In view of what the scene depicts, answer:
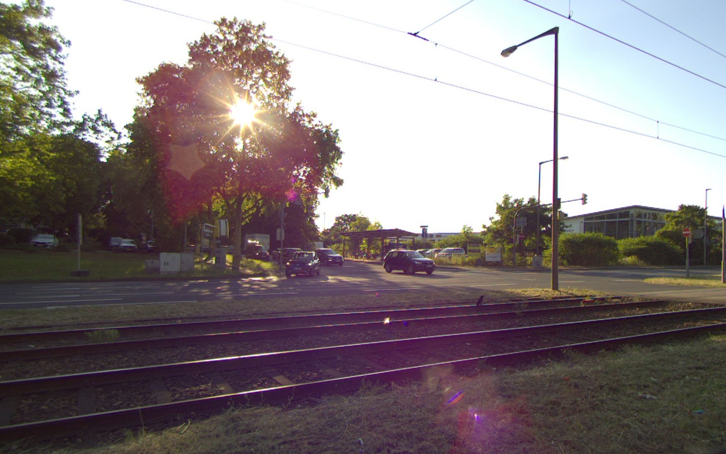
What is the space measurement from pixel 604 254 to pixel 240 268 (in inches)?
1693

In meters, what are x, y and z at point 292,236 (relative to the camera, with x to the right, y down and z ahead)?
(-12.42, 1.62, 78.39)

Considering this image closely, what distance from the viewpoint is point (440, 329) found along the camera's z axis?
8.74m

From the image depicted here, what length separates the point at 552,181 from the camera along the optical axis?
17905 millimetres

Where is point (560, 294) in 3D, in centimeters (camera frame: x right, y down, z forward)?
(700, 232, 1621)

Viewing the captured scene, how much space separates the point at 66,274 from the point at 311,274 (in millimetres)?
13053

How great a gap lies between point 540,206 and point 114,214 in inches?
2585

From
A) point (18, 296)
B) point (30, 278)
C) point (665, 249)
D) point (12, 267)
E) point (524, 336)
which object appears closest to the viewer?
point (524, 336)

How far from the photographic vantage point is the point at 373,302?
39.7ft

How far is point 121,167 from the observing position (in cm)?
4439

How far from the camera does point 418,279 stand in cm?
2351

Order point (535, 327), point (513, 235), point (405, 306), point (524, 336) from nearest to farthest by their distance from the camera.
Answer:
point (524, 336)
point (535, 327)
point (405, 306)
point (513, 235)

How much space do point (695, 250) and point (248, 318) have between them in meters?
74.7

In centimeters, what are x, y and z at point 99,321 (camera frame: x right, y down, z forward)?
(-512, 175, 850)

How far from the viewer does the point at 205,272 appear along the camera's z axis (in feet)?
85.7

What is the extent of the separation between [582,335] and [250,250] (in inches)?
1679

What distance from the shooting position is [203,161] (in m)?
36.2

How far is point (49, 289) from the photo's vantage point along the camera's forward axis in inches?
615

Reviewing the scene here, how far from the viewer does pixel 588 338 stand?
758 centimetres

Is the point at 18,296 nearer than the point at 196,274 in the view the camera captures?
Yes

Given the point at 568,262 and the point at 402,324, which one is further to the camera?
the point at 568,262

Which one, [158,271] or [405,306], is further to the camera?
[158,271]

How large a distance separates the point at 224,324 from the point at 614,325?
830cm
